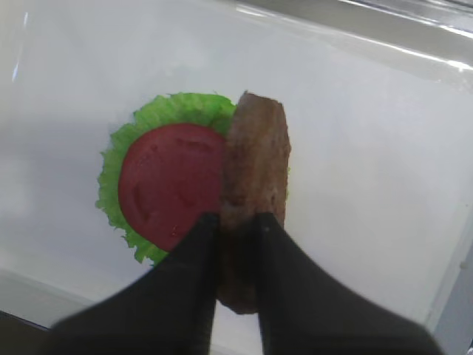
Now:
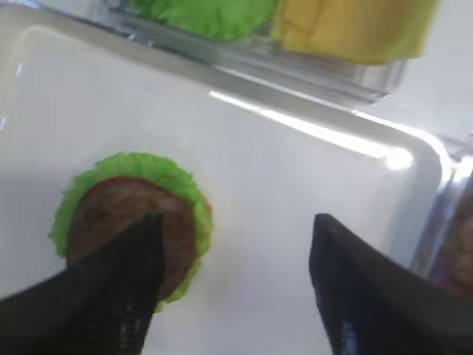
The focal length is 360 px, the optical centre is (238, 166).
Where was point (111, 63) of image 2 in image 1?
out of view
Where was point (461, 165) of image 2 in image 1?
out of view
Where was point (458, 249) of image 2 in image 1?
out of view
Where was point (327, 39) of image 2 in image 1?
out of view
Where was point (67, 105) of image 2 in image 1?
[69, 54]
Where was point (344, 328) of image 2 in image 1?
on the gripper
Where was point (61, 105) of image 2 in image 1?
[62, 54]
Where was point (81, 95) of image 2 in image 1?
[83, 41]
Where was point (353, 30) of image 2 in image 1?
out of view
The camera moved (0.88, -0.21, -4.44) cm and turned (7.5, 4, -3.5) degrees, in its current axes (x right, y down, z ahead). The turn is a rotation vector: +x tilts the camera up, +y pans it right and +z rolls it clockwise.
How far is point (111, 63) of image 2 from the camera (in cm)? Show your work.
Same point in image 1: out of view, so can't triangulate
Depth ≈ 28.6 cm
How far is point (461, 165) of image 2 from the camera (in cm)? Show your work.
Same point in image 1: out of view, so can't triangulate
Depth ≈ 27.1 cm
